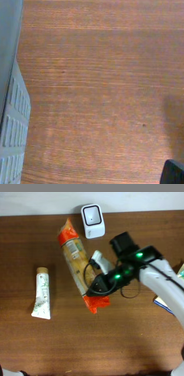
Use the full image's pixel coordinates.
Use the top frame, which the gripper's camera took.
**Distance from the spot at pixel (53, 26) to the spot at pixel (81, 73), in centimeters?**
10.3cm

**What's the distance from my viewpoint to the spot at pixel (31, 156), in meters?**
0.373m

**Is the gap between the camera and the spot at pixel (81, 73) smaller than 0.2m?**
no

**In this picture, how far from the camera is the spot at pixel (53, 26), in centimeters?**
43.0cm

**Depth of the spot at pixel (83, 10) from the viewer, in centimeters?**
44.0cm

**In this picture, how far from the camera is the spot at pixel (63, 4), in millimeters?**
442mm

